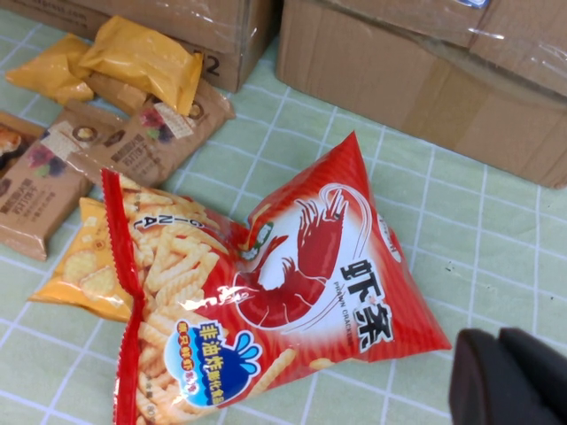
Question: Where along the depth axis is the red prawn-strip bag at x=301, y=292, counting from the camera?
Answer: Approximately 30.9 cm.

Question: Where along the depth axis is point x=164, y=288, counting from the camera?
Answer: Approximately 30.8 cm.

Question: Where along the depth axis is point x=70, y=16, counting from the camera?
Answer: Approximately 49.8 cm.

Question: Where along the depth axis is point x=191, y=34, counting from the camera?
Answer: Approximately 45.2 cm.

